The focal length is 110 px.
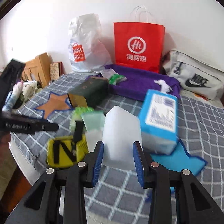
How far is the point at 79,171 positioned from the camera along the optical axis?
67 mm

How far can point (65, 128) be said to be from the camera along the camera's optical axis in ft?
0.89

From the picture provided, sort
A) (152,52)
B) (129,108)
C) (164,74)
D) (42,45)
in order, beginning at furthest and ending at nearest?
(42,45)
(164,74)
(152,52)
(129,108)

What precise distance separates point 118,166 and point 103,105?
238mm

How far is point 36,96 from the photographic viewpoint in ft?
1.33

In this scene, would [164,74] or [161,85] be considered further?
[164,74]

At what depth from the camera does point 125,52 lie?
1.503ft

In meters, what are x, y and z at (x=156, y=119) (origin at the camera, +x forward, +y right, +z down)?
(0.205, 0.091, 0.016)

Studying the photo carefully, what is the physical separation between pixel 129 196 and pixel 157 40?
0.54 m

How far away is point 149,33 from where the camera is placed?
13.65 inches

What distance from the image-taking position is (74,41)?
42.1cm

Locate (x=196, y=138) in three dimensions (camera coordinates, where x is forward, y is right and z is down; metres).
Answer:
(0.210, 0.224, 0.069)

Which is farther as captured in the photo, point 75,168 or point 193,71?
point 193,71

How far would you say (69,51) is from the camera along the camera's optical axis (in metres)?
0.51

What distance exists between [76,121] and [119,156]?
0.571ft

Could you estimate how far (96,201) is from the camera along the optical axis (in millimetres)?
139

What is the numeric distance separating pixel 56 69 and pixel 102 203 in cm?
100.0
